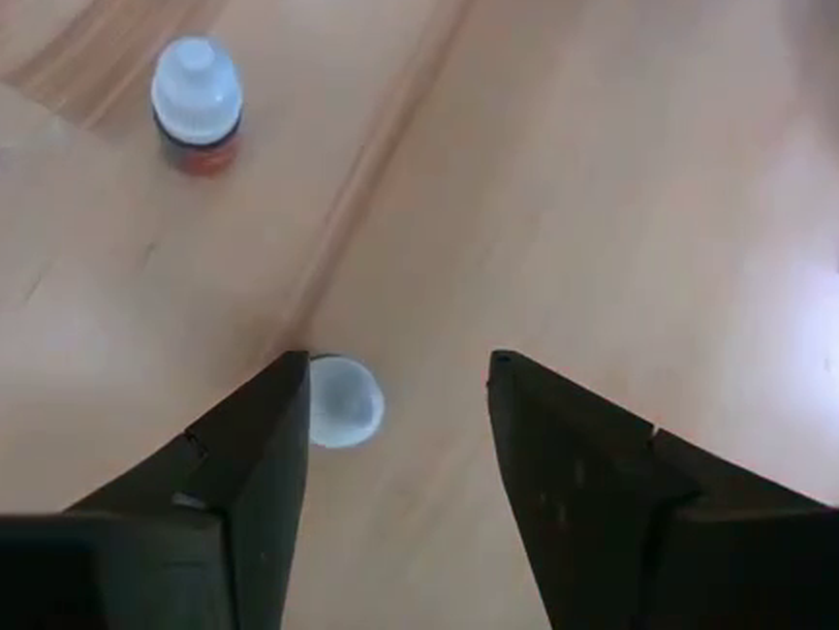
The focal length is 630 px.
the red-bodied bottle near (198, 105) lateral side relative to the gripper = Left.
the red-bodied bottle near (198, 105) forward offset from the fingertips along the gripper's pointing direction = 2.8 cm.
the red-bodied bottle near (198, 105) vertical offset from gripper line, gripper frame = Up 4.5 cm.
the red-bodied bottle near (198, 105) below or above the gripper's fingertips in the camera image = Above.
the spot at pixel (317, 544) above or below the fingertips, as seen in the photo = Below.
